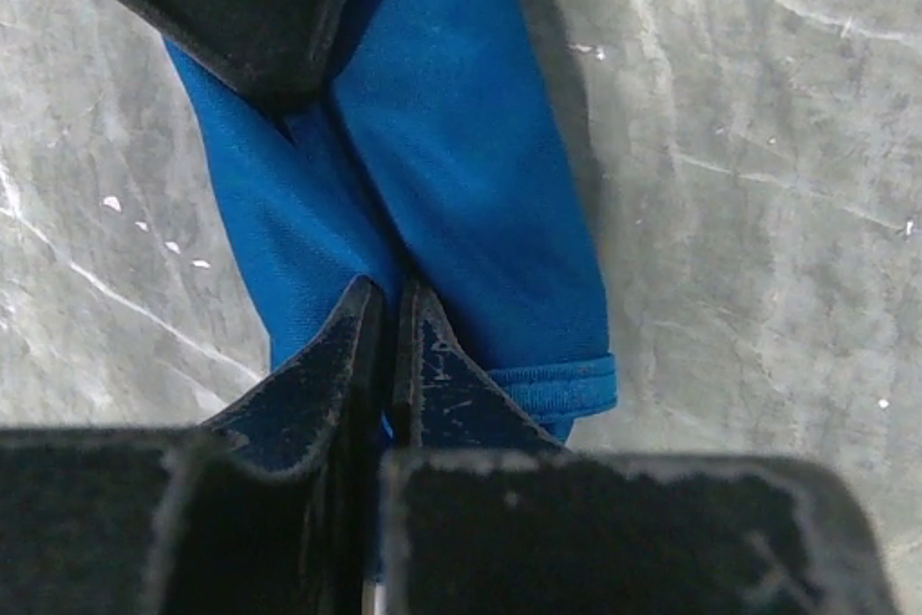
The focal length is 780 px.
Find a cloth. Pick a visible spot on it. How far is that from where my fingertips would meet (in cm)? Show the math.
Where the fingertips would meet: at (399, 294), depth ≈ 14.9 cm
Cloth: at (409, 179), depth ≈ 14.6 cm
Forward = object depth − fingertip depth = 14.6 − 14.9 = -0.3 cm
Right of the fingertips ≈ 0.2 cm
Down from the fingertips ≈ -2.2 cm
Distance = √(forward² + right² + down²) = √((-0.3)² + 0.2² + (-2.2)²) = 2.2 cm
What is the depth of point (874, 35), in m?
0.127
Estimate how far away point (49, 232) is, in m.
0.210
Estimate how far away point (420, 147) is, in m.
0.144
